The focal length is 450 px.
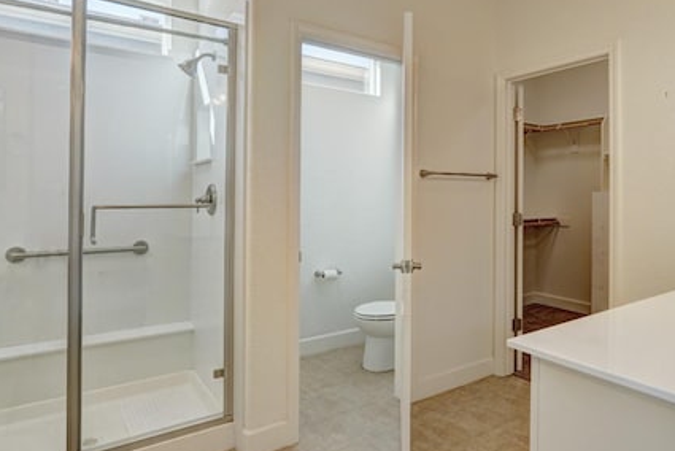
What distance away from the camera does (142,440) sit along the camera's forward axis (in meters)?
2.16

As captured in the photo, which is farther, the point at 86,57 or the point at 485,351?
the point at 485,351

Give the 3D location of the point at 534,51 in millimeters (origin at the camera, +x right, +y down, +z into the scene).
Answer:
(1262, -1114, 2716)

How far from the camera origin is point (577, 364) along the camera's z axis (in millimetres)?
1050

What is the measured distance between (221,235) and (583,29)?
2.36m

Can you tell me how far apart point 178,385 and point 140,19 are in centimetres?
205

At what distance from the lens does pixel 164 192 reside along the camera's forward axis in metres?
2.83

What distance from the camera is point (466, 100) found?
111 inches

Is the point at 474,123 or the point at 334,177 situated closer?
the point at 474,123

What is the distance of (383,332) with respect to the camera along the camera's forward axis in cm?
305

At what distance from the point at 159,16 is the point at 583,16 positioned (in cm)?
241

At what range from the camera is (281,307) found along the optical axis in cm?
225

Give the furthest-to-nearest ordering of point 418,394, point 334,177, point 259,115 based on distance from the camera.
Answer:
point 334,177 > point 418,394 > point 259,115

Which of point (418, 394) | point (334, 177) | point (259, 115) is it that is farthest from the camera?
point (334, 177)

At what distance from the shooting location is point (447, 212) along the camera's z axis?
2.78 m

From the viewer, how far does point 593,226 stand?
4.03m

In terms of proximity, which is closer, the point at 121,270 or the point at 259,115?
the point at 259,115

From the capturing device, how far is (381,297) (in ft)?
12.6

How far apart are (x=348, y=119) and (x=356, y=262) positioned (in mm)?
1149

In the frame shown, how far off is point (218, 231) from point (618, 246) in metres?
2.16

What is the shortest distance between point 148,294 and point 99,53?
1.41 m

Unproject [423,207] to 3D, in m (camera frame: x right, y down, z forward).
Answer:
(0.52, -0.12, 2.68)

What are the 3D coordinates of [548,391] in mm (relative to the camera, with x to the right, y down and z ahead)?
(548, 425, 1158)
